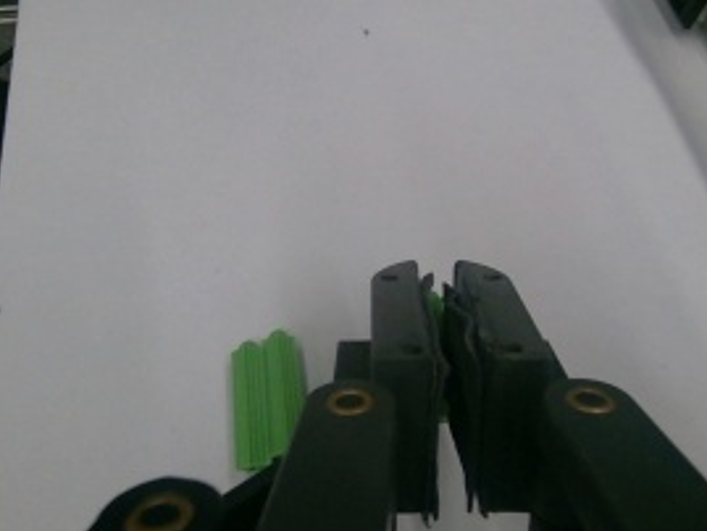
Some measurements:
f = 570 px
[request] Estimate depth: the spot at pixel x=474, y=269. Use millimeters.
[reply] 101 mm
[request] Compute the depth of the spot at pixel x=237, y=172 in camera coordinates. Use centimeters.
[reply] 14.5 cm
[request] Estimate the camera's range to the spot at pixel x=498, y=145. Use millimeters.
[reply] 149 mm
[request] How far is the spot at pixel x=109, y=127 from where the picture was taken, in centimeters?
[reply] 15.2 cm
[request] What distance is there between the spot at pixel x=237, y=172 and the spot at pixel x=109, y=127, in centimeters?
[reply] 3.7 cm
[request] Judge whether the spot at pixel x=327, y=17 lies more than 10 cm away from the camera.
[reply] Yes
